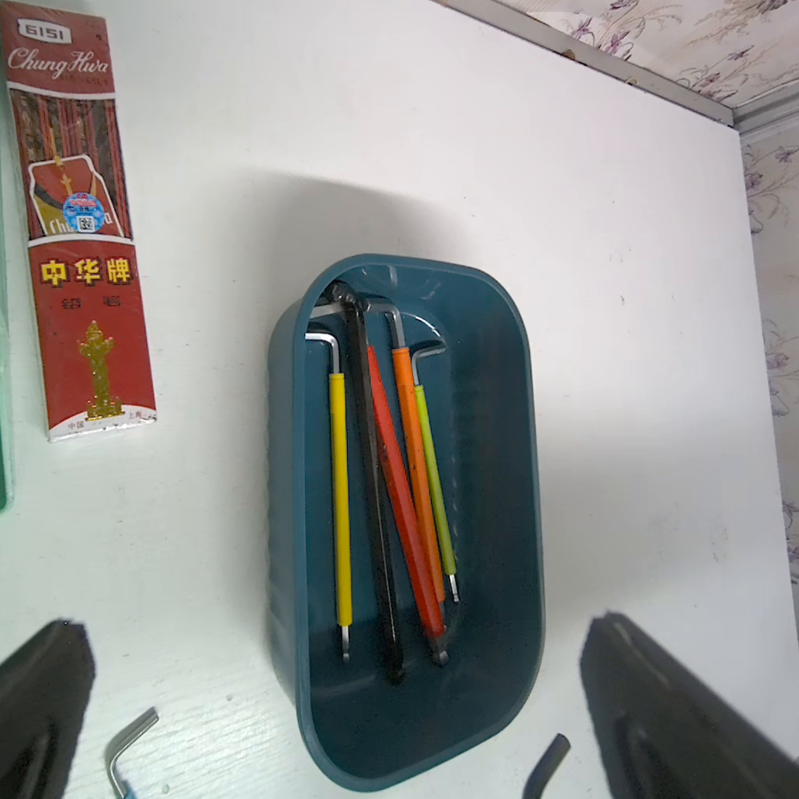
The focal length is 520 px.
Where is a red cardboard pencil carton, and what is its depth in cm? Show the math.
Position in the image: (57, 52)
Endpoints: (52, 9), (103, 429)
Span in the image = √((103 - 52)² + (429 - 9)²) = 423 px
Physical span ≈ 19.2 cm
Depth = focal length · physical span / span in the image = 520 · 19.2 / 423 = 23.6 cm
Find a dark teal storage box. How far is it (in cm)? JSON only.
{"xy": [383, 731], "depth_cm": 27.8}
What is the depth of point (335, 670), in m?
0.307
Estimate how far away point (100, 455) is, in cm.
26.1
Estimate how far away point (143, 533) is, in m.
0.268
